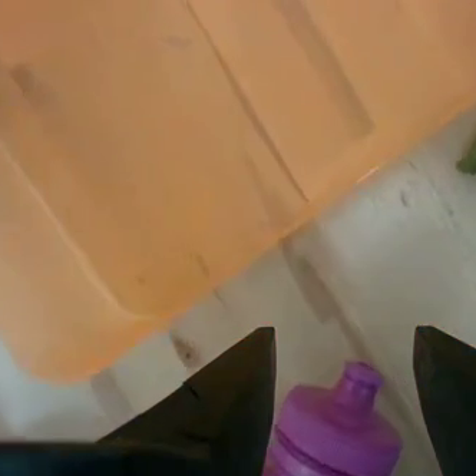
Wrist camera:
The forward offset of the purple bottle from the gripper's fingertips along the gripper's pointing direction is 0.031 m.
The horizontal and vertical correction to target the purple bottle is 0.000 m left and 0.056 m down.
